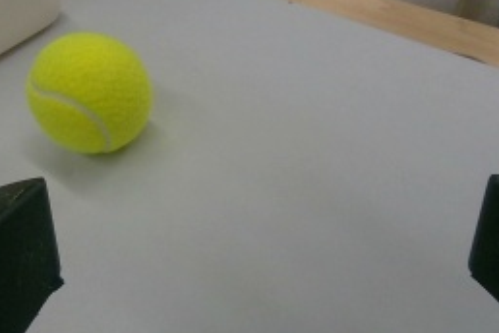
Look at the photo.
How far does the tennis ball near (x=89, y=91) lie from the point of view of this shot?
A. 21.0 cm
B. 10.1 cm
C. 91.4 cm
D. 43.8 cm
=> A
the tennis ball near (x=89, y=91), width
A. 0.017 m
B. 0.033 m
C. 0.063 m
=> C
